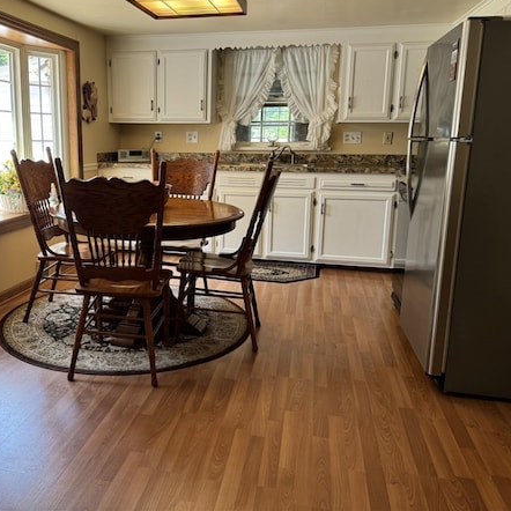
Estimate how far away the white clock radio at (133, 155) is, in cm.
530.9
